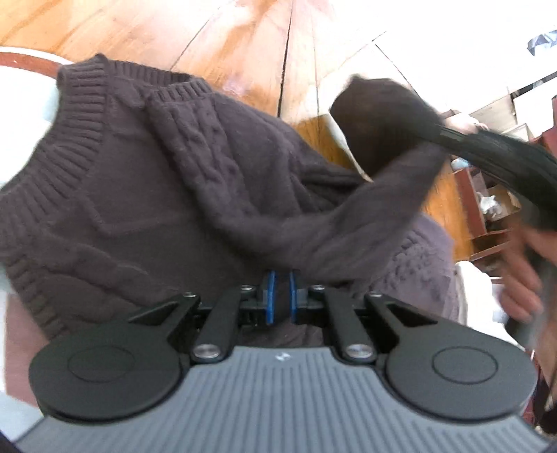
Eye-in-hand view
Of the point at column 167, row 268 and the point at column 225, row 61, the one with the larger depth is the point at column 225, row 61.
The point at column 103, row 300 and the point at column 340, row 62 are 61.6 centimetres apart.
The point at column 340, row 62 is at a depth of 50.8 centimetres.
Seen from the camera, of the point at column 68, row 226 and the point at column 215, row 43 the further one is the point at column 215, row 43.
